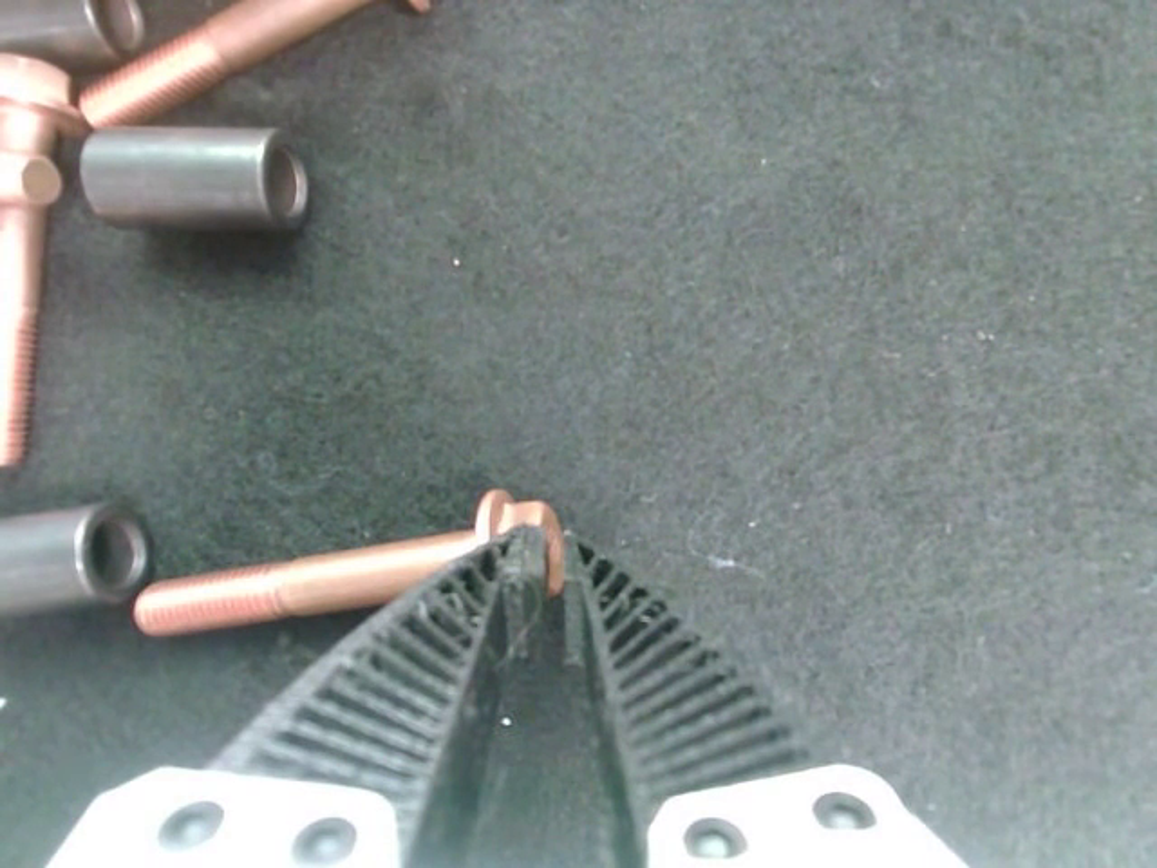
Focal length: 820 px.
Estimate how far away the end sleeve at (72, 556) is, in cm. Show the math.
Physical span ≈ 1.7 cm
Edges: (68, 510), (78, 605)
Span in pixels = sqrt((78 - 68)^2 + (605 - 510)^2) = 96 px
Distance from the camera = focal length * physical span / span in pixels = 820 * 1.7 / 96 = 14.5 cm
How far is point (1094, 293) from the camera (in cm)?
13.6
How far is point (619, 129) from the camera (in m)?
0.153
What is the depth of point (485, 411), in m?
0.150
